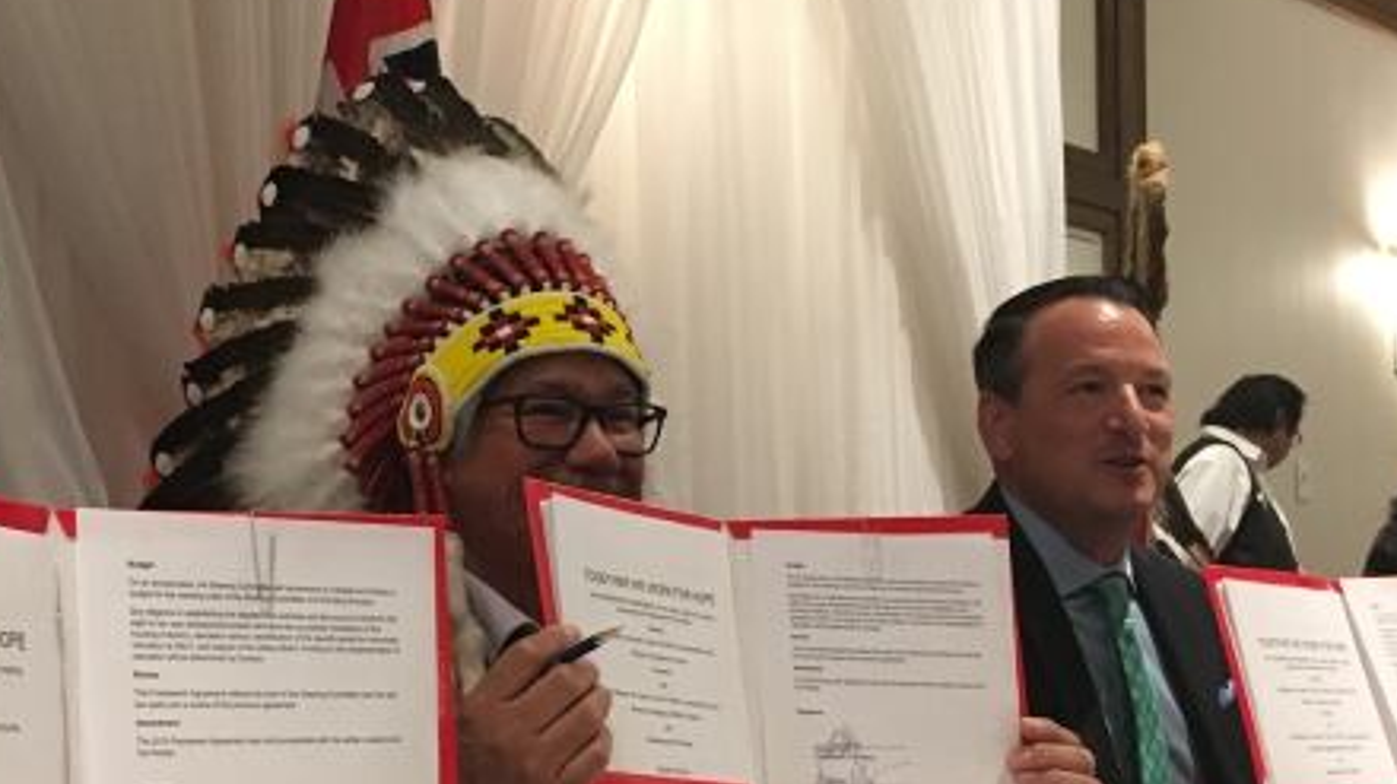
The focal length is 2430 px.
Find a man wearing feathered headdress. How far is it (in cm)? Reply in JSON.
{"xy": [452, 414], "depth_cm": 201.5}
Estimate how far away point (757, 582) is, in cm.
176.0
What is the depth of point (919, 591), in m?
1.812
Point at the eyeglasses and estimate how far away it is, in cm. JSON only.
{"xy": [576, 417], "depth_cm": 202.7}
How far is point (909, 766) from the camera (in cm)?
177.9
